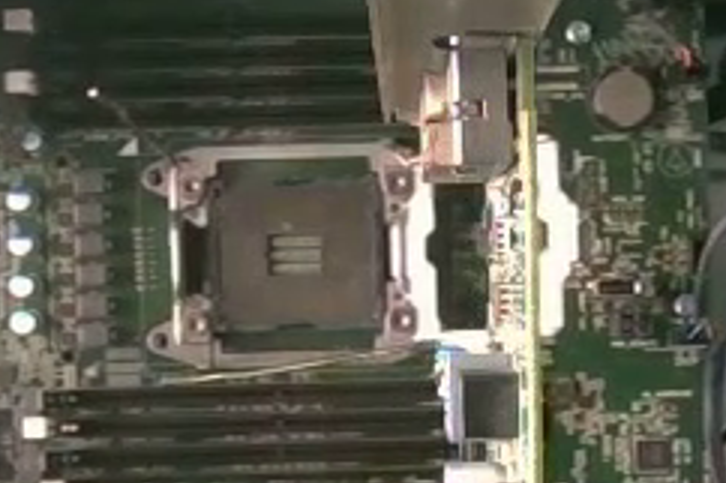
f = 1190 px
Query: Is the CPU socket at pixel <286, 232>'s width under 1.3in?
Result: No
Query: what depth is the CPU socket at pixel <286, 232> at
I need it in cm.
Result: 40.4
